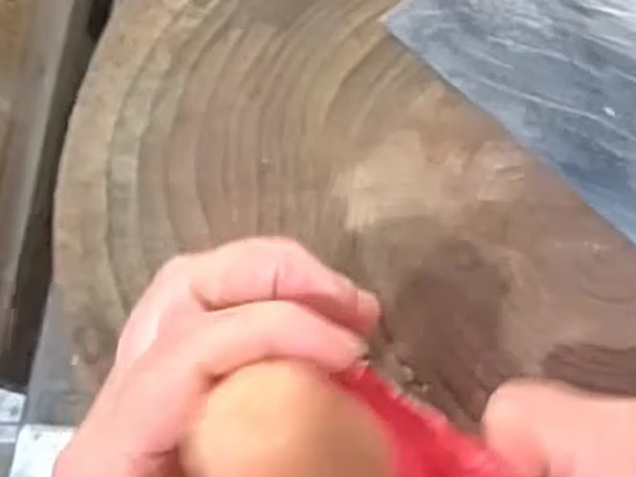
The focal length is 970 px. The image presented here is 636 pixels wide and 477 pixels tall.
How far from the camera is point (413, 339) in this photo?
0.382m

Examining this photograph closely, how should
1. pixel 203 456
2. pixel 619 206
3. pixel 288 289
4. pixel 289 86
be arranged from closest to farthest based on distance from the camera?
pixel 203 456, pixel 288 289, pixel 619 206, pixel 289 86

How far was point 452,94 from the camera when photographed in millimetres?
403

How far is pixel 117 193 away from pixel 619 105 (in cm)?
21.2

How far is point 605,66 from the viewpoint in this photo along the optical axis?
38.8 centimetres

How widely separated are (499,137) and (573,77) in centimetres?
4.0

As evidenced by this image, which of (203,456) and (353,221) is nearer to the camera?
(203,456)

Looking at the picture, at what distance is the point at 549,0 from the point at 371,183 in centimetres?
11.2

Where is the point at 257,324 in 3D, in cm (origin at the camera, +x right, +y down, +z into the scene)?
(-1.4, 2.0, 23.6)

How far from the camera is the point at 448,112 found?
15.81 inches

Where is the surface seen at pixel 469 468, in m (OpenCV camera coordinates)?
(0.045, 0.067, 0.288)

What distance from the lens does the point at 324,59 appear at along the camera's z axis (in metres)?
0.420

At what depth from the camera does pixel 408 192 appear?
397mm

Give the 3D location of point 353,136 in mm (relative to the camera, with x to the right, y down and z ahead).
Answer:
(15, -43, 409)

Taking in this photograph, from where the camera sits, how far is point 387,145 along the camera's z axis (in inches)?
15.93

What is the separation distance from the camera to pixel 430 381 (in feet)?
1.233

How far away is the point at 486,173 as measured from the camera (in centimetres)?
39.3

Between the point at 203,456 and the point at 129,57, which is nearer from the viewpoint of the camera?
the point at 203,456

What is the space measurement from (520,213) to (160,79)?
0.167 m

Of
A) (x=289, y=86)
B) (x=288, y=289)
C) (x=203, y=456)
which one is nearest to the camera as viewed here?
(x=203, y=456)

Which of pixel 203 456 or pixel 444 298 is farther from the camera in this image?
pixel 444 298

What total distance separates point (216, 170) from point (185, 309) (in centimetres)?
16.1

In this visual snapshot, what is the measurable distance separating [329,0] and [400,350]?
15.9 centimetres
